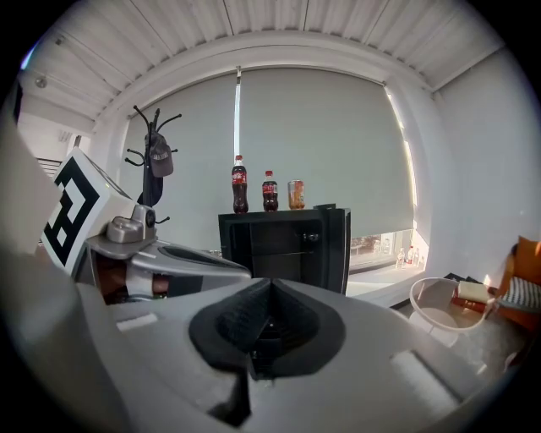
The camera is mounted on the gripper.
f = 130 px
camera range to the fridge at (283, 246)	735 millimeters
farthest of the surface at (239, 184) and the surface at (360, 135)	the surface at (360, 135)
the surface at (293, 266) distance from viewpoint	741 millimeters
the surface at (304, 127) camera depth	926 millimeters
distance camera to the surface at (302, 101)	909 millimeters
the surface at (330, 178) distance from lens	942 millimeters
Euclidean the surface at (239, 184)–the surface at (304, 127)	859 millimeters
